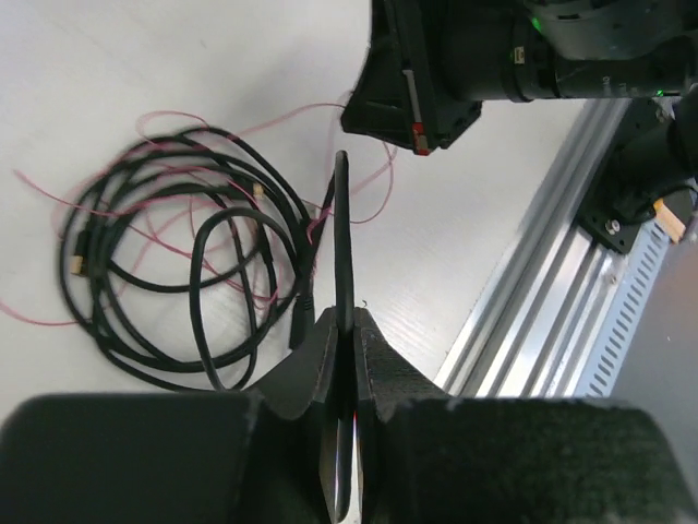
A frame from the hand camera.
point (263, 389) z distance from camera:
8 cm
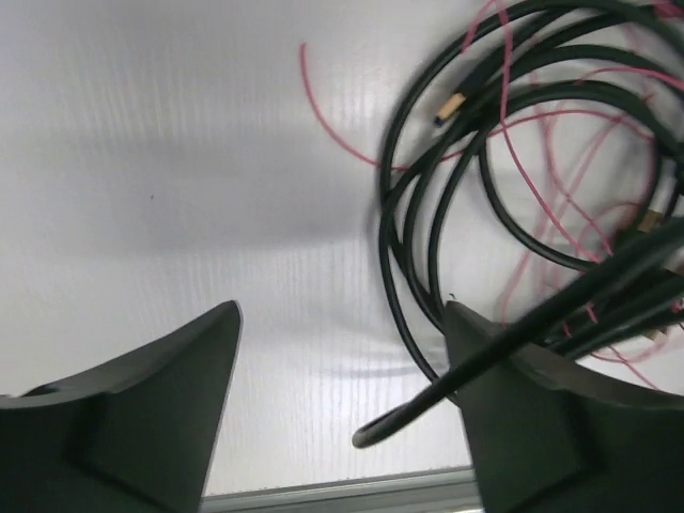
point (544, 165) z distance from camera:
20 cm
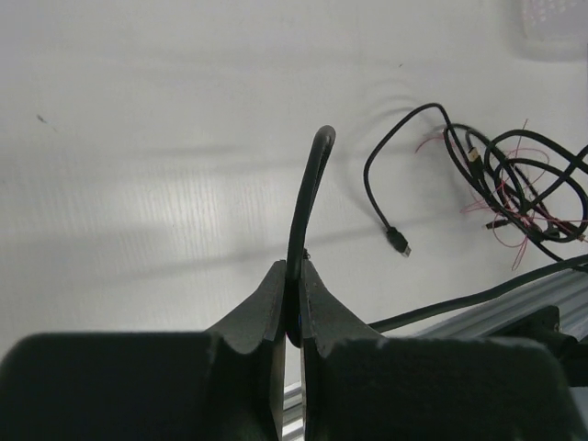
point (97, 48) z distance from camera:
27 cm
